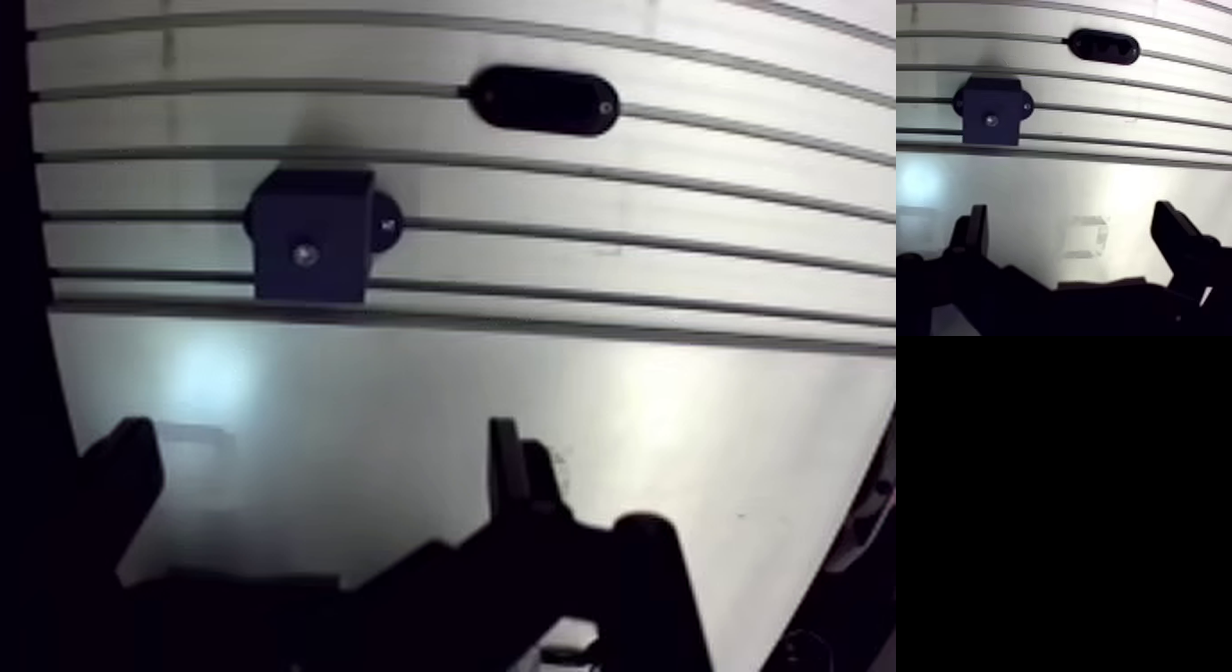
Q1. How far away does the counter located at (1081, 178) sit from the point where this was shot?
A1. 56.3 centimeters

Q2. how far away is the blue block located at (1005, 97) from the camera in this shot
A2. 41.9 centimeters

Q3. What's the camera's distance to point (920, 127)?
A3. 48.6 centimeters

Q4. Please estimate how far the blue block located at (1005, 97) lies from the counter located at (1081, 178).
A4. 20.5 centimeters

